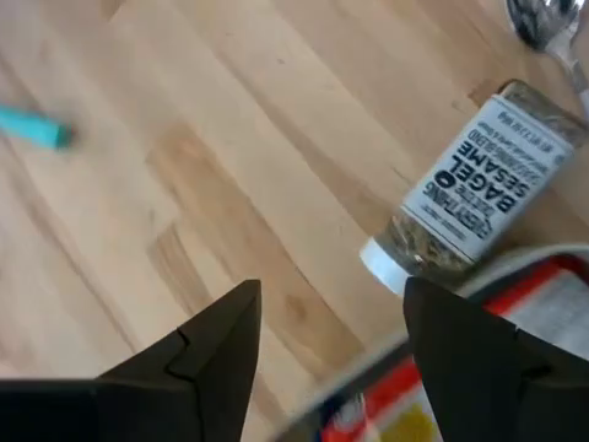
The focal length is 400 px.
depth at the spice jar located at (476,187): 17.4 centimetres
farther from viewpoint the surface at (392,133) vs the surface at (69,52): The surface at (69,52)
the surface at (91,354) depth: 30.2 centimetres
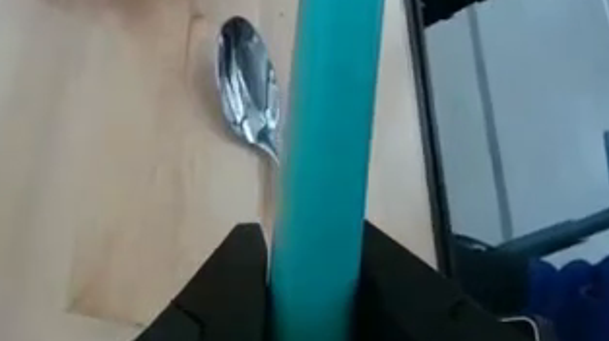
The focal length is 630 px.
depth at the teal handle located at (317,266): 7.8 centimetres
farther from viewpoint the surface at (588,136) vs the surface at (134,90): The surface at (588,136)
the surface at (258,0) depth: 34.7 centimetres
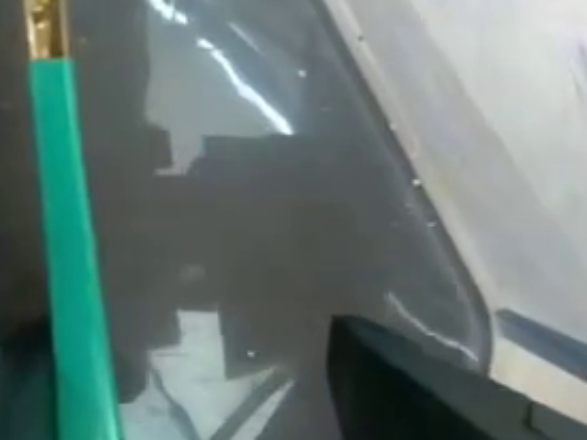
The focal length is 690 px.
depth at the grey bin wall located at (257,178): 10.9 centimetres
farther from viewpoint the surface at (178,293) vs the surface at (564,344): The surface at (564,344)
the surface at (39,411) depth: 8.2 centimetres
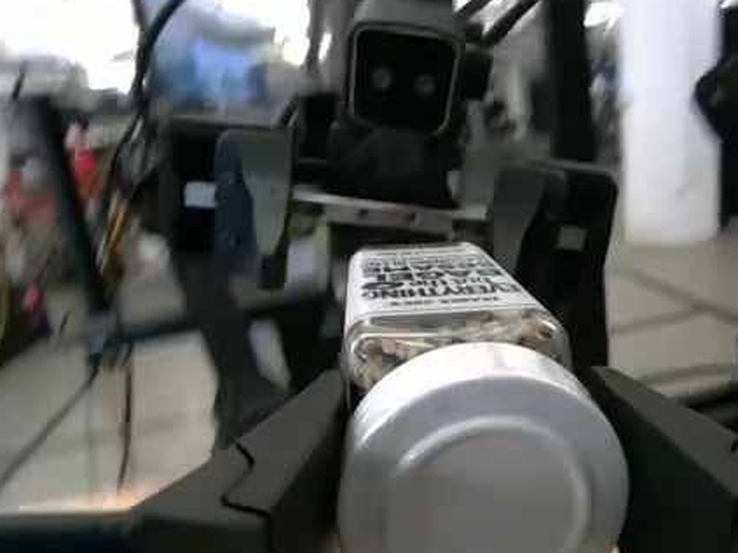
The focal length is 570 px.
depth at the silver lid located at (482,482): 7.8 centimetres
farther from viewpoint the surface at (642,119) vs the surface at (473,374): The surface at (642,119)
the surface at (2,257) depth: 443.8 centimetres
